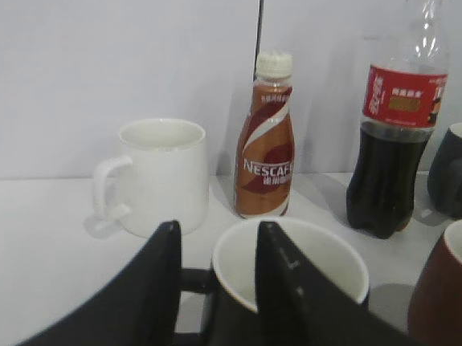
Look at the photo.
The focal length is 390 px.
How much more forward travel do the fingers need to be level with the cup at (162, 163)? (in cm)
20.7 centimetres
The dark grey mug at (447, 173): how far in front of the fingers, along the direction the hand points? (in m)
0.253 metres
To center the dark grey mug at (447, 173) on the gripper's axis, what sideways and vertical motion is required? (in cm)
Right 22.6 centimetres and down 8.9 centimetres
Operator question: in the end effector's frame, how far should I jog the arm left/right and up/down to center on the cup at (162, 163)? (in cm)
Left 4.4 centimetres and down 5.9 centimetres
